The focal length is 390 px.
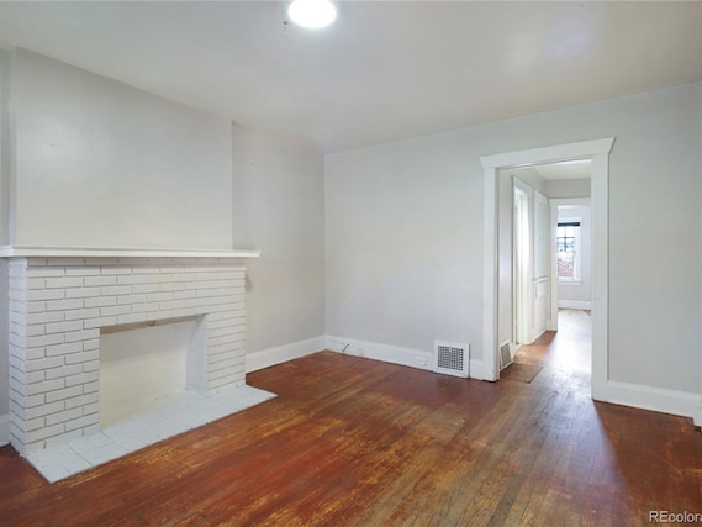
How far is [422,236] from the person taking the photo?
4292 mm

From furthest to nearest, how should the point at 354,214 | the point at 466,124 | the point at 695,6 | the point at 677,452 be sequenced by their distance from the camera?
the point at 354,214, the point at 466,124, the point at 677,452, the point at 695,6

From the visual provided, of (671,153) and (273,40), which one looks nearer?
(273,40)

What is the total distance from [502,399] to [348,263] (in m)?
2.30

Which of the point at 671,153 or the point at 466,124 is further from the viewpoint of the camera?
the point at 466,124

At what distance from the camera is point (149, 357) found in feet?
10.5

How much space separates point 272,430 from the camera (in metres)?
2.73

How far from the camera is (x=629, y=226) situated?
3232 millimetres

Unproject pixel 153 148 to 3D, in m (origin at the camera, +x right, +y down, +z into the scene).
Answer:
(-1.60, -0.93, 3.09)

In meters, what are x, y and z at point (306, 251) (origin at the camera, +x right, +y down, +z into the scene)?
(-0.55, -0.15, 4.79)

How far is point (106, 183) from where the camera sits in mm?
2804

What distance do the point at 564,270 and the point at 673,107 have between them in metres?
7.58

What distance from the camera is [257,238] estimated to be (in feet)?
13.7

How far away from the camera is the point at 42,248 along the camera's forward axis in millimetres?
2266

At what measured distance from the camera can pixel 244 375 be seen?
12.0 ft

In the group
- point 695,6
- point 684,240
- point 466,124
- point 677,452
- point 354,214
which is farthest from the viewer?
point 354,214

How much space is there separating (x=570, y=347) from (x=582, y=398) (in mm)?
2191

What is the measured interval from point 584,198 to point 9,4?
7.10 metres

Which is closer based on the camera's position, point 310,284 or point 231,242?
point 231,242

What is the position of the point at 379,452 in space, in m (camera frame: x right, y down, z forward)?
(0.17, 1.18, 2.46)

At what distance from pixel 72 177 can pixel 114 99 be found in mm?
680

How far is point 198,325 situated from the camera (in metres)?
3.42

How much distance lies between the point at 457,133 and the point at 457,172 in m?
0.39
